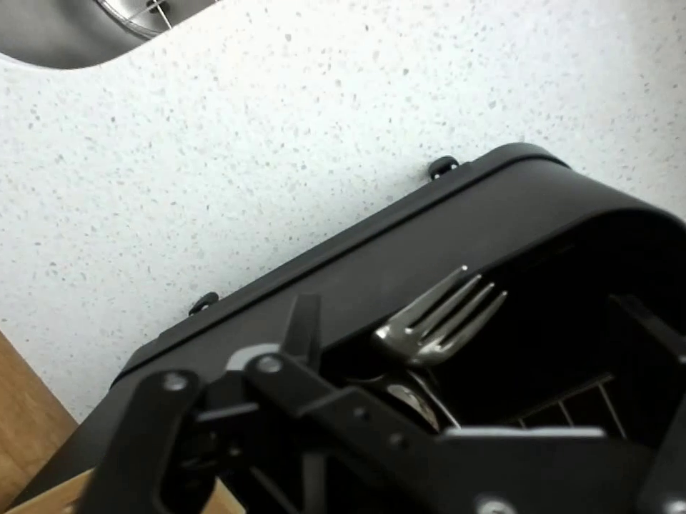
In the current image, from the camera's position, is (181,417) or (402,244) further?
(402,244)

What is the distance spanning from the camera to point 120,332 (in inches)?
15.79

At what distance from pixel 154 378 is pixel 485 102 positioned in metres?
0.293

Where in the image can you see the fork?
[425,333]

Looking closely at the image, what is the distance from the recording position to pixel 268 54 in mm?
332

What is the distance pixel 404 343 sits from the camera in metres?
0.180

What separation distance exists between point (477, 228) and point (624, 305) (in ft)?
0.235

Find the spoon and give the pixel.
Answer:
(411, 399)

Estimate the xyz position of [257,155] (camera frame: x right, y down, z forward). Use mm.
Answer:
(-57, -68, 354)

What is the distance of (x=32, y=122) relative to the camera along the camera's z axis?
13.78 inches

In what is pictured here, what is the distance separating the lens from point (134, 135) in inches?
13.83

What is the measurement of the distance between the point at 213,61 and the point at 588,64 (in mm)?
238

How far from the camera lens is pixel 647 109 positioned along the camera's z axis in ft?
1.105

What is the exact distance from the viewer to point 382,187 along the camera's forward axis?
35.9 cm

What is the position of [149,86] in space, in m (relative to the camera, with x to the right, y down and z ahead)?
(-0.123, -0.109, 0.341)

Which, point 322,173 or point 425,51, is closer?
point 425,51

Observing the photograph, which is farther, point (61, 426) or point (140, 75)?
point (61, 426)

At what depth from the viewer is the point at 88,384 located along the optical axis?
419 millimetres

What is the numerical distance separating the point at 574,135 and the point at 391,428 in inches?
12.40
